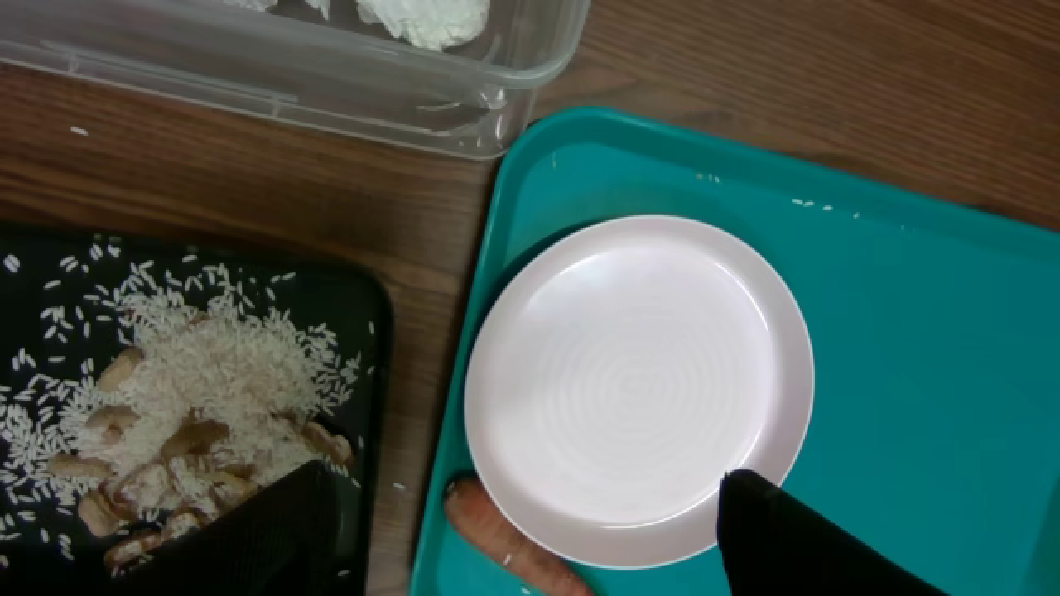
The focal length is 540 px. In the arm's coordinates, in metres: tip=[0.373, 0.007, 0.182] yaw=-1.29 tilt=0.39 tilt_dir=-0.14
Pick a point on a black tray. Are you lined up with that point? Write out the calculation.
Black tray: pixel (333, 295)
Going straight down, the gripper lands at: (472, 331)
Gap right in the picture ~ -0.068 m
Gap up in the picture ~ 0.017 m
Picture right, in the arm's axes = (cos(yaw), sin(yaw)) = (cos(-1.29), sin(-1.29)) = (0.277, -0.961)
Picture up, in the arm's axes = (-sin(yaw), cos(yaw)) = (0.961, 0.277)
Move = gap right * picture right + gap up * picture up = -0.068 * (0.277, -0.961) + 0.017 * (0.961, 0.277) = (-0.002, 0.070) m
Goal = tip + move = (0.373, 0.007) + (-0.002, 0.070) = (0.371, 0.077) m
Distance to move = sqrt((-0.002)**2 + 0.070**2) = 0.070 m
Lined up (within 0.02 m)? 0.070 >= 0.02, so no
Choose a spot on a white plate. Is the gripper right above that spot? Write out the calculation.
White plate: pixel (638, 391)
Going straight down, the gripper lands at: (472, 331)
Gap right in the picture ~ 0.090 m
Gap up in the picture ~ -0.035 m
Picture right, in the arm's axes = (cos(yaw), sin(yaw)) = (cos(-1.29), sin(-1.29)) = (0.277, -0.961)
Picture up, in the arm's axes = (-sin(yaw), cos(yaw)) = (0.961, 0.277)
Move = gap right * picture right + gap up * picture up = 0.090 * (0.277, -0.961) + (-0.035) * (0.961, 0.277) = (-0.009, -0.096) m
Goal = tip + move = (0.373, 0.007) + (-0.009, -0.096) = (0.364, -0.089) m
Distance to move = sqrt((-0.009)**2 + (-0.096)**2) = 0.096 m
Lined up (within 0.02 m)? 0.096 >= 0.02, so no
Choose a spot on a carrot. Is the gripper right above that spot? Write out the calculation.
Carrot: pixel (487, 530)
Going straight down, the gripper lands at: (472, 331)
Gap right in the picture ~ 0.006 m
Gap up in the picture ~ -0.099 m
Picture right, in the arm's axes = (cos(yaw), sin(yaw)) = (cos(-1.29), sin(-1.29)) = (0.277, -0.961)
Picture up, in the arm's axes = (-sin(yaw), cos(yaw)) = (0.961, 0.277)
Move = gap right * picture right + gap up * picture up = 0.006 * (0.277, -0.961) + (-0.099) * (0.961, 0.277) = (-0.093, -0.033) m
Goal = tip + move = (0.373, 0.007) + (-0.093, -0.033) = (0.280, -0.026) m
Distance to move = sqrt((-0.093)**2 + (-0.033)**2) = 0.099 m
Lined up (within 0.02 m)? 0.099 >= 0.02, so no
